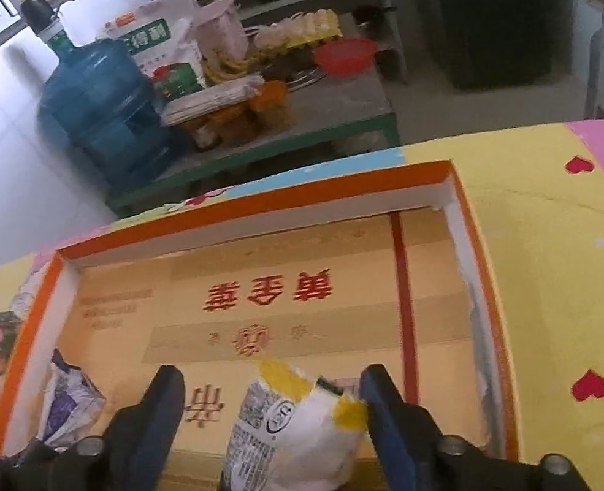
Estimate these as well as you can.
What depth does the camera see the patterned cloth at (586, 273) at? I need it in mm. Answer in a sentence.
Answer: From where the picture was taken, the patterned cloth at (586, 273) is about 154 mm away.
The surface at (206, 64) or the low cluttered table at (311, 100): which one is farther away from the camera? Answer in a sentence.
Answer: Between the low cluttered table at (311, 100) and the surface at (206, 64), the one that lies farther from the camera is the surface at (206, 64).
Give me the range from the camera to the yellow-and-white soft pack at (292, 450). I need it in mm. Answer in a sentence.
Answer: From the lens, the yellow-and-white soft pack at (292, 450) is about 97 mm away.
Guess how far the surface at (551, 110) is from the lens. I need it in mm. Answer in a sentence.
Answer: Measured from the camera, the surface at (551, 110) is 1370 mm away.
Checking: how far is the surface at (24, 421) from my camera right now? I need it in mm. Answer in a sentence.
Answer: The distance from the camera to the surface at (24, 421) is 194 mm.
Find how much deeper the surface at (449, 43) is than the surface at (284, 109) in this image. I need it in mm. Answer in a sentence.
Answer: The extra depth of the surface at (449, 43) over the surface at (284, 109) is 611 mm.
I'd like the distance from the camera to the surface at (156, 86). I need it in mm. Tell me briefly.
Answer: The surface at (156, 86) sits 958 mm from the camera.
